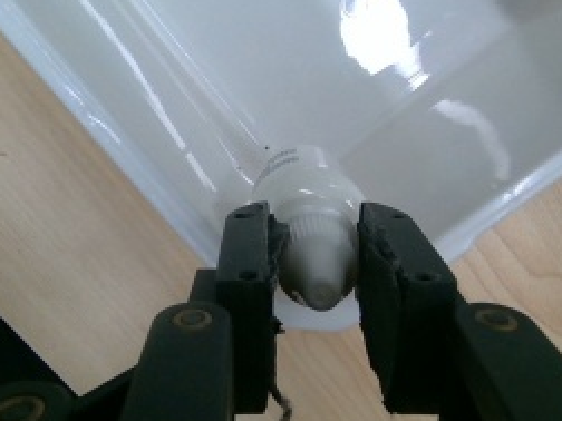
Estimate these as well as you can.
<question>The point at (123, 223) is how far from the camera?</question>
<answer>24.6 cm</answer>
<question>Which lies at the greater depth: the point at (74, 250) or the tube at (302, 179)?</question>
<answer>the point at (74, 250)</answer>
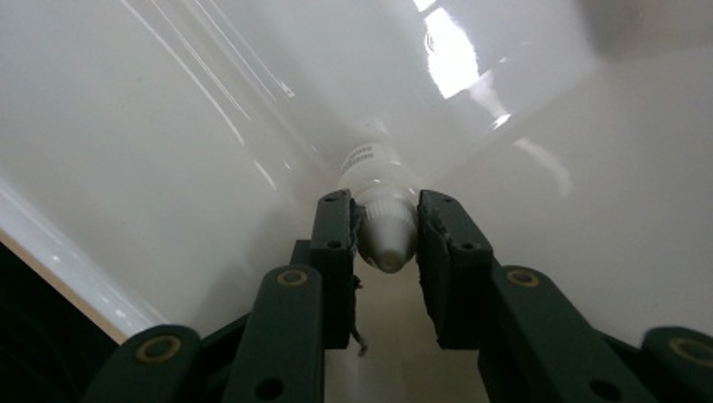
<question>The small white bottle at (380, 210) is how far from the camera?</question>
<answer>9.8 cm</answer>
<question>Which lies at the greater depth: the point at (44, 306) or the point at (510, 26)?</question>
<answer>the point at (44, 306)</answer>
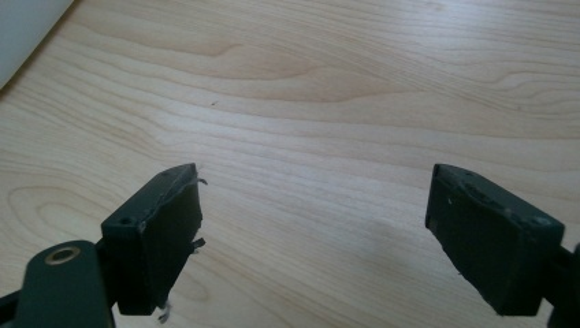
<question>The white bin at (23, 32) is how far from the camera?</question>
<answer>18.0 cm</answer>
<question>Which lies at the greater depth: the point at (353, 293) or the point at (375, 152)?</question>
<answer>the point at (375, 152)</answer>
